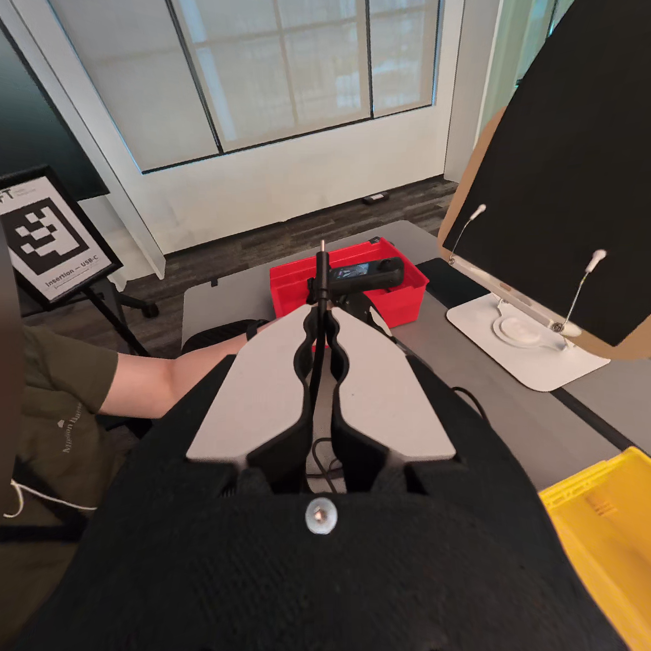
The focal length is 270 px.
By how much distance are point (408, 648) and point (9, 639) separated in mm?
428

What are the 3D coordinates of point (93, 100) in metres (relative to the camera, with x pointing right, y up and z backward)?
(-1.705, 1.653, -2.010)

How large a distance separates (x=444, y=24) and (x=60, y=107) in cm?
319.2

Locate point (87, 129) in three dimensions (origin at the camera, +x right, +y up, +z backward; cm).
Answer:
(-179.4, 148.2, -206.3)

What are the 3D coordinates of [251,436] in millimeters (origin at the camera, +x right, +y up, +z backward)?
(-19, -28, -69)

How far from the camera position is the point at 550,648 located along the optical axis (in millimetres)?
37

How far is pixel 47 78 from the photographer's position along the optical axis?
179.4cm

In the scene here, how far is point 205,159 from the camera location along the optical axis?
244.1 cm

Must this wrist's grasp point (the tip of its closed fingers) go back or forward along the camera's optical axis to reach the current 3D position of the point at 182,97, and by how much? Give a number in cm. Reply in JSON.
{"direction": "forward", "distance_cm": 206.2}

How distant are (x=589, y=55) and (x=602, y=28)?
0.084 feet

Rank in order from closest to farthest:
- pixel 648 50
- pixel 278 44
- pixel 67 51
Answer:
pixel 648 50, pixel 67 51, pixel 278 44

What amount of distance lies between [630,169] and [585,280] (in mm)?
117

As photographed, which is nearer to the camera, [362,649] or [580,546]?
[362,649]

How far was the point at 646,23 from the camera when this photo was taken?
11.14 inches

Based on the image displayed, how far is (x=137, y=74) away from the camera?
2.049 m

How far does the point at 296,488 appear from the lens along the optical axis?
0.267 m

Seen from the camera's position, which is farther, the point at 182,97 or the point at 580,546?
the point at 182,97

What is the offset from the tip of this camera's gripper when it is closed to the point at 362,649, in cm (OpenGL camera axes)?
(0.6, -5.0, 10.8)

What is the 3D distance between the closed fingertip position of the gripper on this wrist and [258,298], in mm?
619

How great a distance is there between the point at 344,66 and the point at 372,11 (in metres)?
0.434

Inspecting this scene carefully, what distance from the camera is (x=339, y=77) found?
8.240 ft

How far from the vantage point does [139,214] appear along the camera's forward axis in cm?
250.2

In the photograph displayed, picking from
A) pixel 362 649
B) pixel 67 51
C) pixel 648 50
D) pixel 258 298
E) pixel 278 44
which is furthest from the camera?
pixel 278 44

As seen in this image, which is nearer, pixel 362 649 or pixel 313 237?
pixel 362 649

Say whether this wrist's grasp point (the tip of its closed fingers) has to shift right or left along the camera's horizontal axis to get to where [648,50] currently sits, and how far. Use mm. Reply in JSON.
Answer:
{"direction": "right", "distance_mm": 332}

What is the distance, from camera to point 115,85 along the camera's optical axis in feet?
6.701

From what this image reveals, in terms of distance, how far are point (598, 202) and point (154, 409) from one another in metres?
0.658
